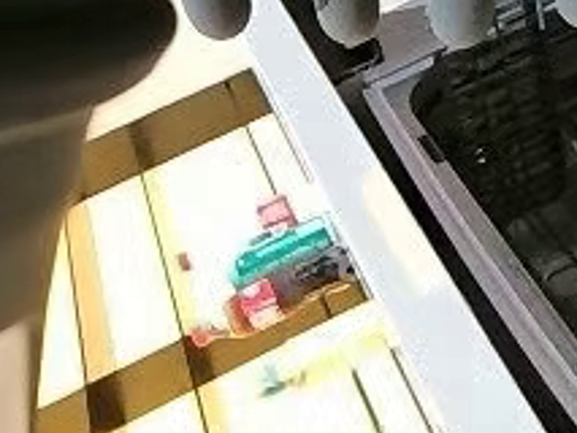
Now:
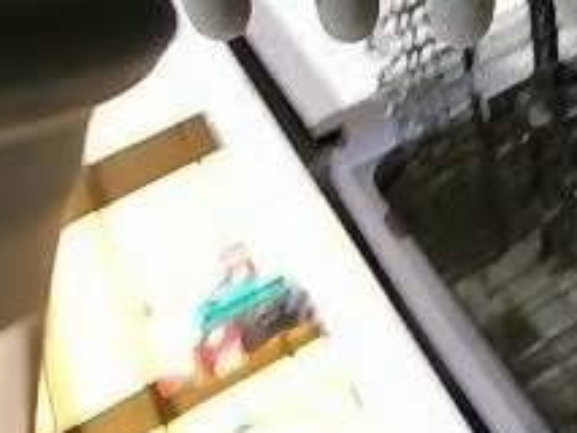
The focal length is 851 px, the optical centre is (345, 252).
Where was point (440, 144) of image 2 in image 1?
[488, 59]
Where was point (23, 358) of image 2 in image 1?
on the gripper
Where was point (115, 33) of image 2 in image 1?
on the gripper
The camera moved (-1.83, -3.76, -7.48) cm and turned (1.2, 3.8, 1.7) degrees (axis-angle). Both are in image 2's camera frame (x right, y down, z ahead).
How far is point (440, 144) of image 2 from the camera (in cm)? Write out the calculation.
Match in image 1: (488, 59)
Lens distortion: small
Corrected for the turn = (488, 59) rotated by (-1.2, -3.8, -1.7) degrees = (425, 76)
Disparity in y = 76 - 144 = -68 px
Pixels from centre = 76 - 252 = -176 px
Depth = (focal length * move down - pixels from centre * move ahead) / disparity = (851 * (-3.76) - (-176) * (-7.48)) / (-68) = (-3199.76 - 1316.48) / (-68) = -4516.24 / (-68) = 66.4 cm
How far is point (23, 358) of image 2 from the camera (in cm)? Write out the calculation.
Match in image 1: it moves with the camera, so can't triangulate
Depth by eye ~ 6.9 cm
